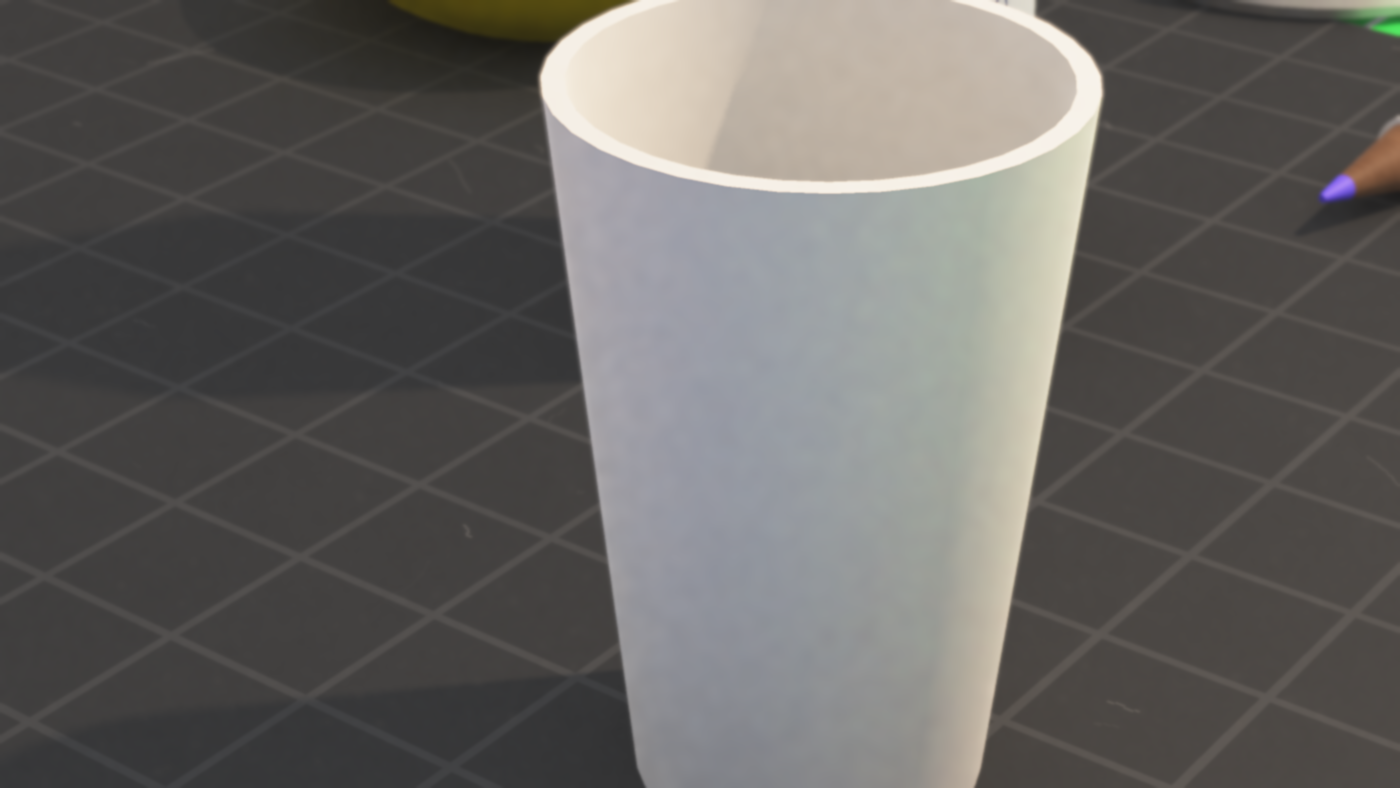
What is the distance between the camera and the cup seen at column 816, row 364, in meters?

0.351 meters

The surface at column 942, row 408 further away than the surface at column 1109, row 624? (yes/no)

no

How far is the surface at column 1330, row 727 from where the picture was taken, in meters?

0.423 meters

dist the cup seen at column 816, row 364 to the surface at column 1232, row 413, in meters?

0.173 meters

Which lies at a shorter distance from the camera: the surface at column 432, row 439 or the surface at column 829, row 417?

the surface at column 829, row 417

